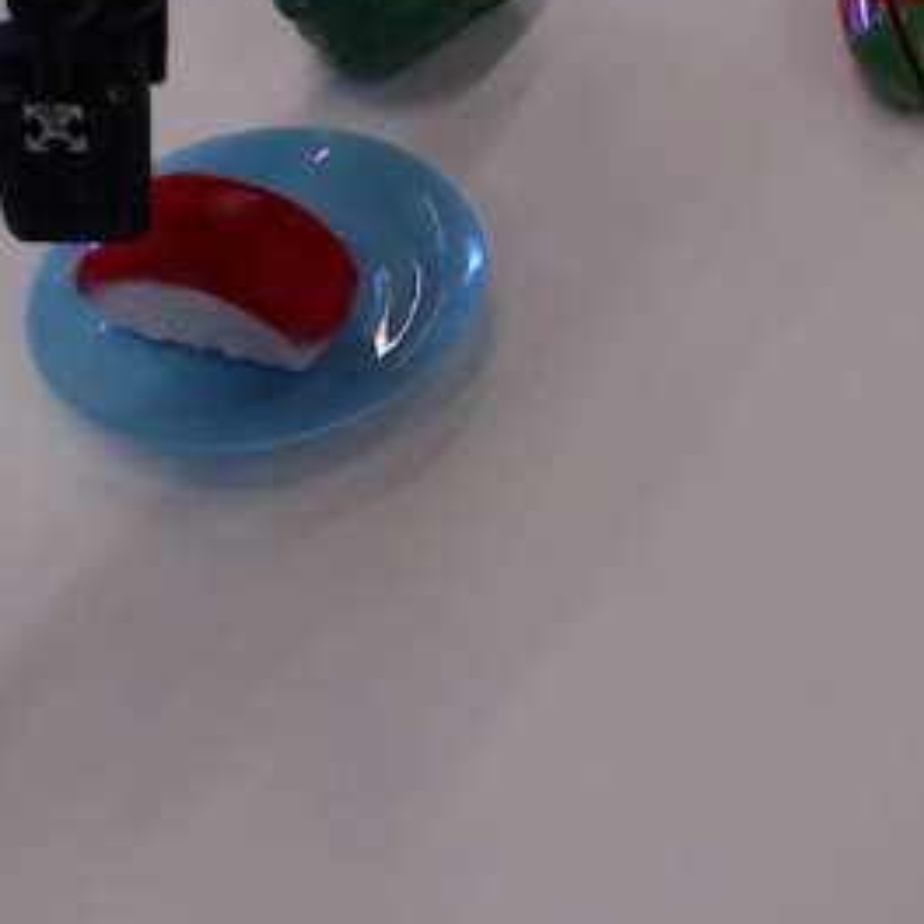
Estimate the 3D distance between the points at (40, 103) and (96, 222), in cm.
4.6
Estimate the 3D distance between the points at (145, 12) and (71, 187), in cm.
6.2
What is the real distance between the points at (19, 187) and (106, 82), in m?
0.03
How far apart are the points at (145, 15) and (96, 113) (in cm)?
7.6
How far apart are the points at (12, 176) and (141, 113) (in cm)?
2.9
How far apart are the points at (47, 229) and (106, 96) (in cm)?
4.4
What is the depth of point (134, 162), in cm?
39.9
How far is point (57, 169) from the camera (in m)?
0.41
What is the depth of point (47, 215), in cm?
41.5
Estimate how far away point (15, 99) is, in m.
0.38
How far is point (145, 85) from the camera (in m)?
0.39
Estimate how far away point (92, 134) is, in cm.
39.2
